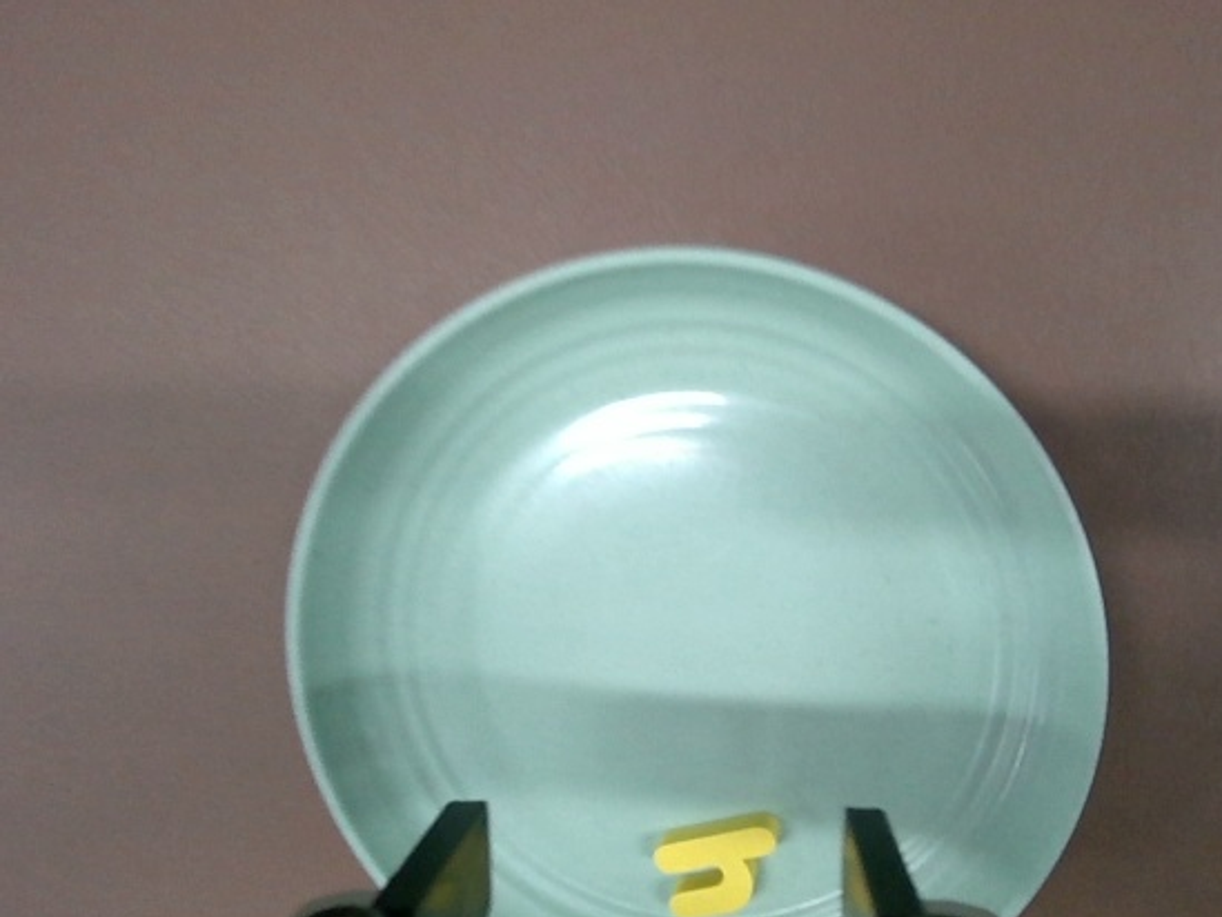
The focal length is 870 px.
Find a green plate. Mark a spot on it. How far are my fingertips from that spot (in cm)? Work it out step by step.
Where the fingertips would meet: pixel (664, 869), depth ≈ 16.4 cm
Green plate: pixel (668, 557), depth ≈ 22.5 cm
Ahead = object depth - fingertip depth = 22.5 - 16.4 = 6.1 cm
Right of the fingertips ≈ -0.3 cm
Down from the fingertips ≈ -5.9 cm
Straight-line distance = sqrt(ahead^2 + right^2 + down^2) = sqrt(6.1^2 + (-0.3)^2 + (-5.9)^2) = 8.5 cm
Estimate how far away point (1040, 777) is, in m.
0.21
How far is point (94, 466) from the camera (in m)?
0.25
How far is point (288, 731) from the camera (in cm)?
25.5
